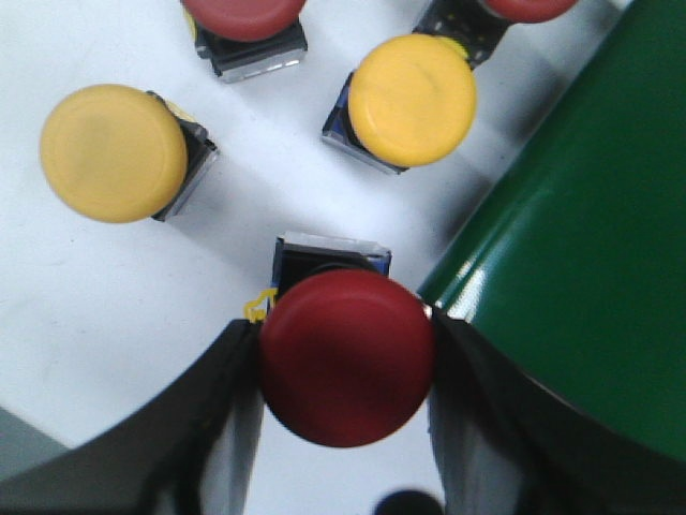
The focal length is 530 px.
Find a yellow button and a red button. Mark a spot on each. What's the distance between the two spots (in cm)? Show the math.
Yellow button: at (113, 145), depth ≈ 14.7 cm
Red button: at (346, 340), depth ≈ 11.0 cm
Offset in the image plane ≈ 8.0 cm
Depth offset = 14.7 − 11.0 = 3.7 cm
Total distance = √(offset in the image plane² + depth offset²) = √(8.0² + 3.7²) = 8.8 cm
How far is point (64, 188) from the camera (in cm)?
14.8
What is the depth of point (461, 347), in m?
0.096
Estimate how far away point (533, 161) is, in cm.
17.2
